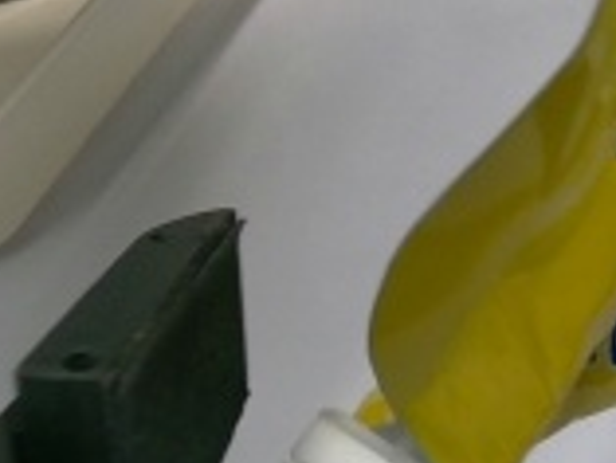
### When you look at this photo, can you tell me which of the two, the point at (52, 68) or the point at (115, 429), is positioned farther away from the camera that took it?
point at (52, 68)

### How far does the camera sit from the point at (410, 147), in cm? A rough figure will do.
28

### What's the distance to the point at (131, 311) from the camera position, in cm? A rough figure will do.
8

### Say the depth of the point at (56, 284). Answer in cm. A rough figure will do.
28

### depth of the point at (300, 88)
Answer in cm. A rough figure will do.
29

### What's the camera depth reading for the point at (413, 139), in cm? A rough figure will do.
28

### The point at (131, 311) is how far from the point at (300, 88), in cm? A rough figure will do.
22

